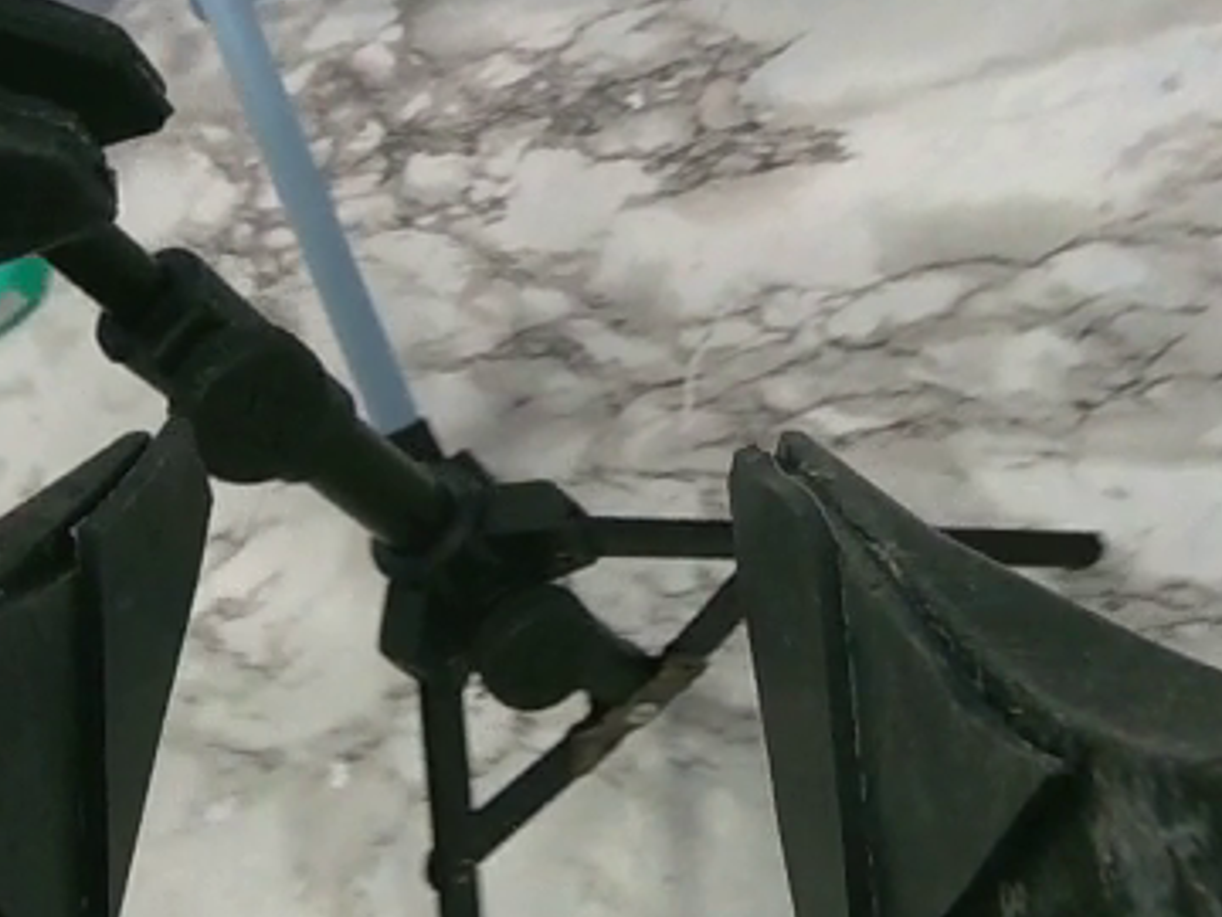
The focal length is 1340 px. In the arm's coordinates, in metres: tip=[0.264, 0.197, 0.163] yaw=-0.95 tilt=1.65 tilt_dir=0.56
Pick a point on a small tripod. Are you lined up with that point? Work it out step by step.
Small tripod: pixel (510, 623)
Going straight down, the gripper lands at: (961, 900)
Gap right in the picture ≈ -0.040 m
Gap up in the picture ≈ 0.029 m
Picture right, in the arm's axes = (cos(yaw), sin(yaw)) = (cos(-0.95), sin(-0.95)) = (0.582, -0.813)
Picture up, in the arm's axes = (-sin(yaw), cos(yaw)) = (0.813, 0.582)
Move = gap right × picture right + gap up × picture up = -0.040 × (0.582, -0.813) + 0.029 × (0.813, 0.582) = (0.000, 0.049) m
Goal = tip + move = (0.264, 0.197) + (0.000, 0.049) = (0.264, 0.246) m
Length of the move = √(0.000² + 0.049²) = 0.049 m
Lined up (within 0.02 m)? 0.049 ≥ 0.02, so no
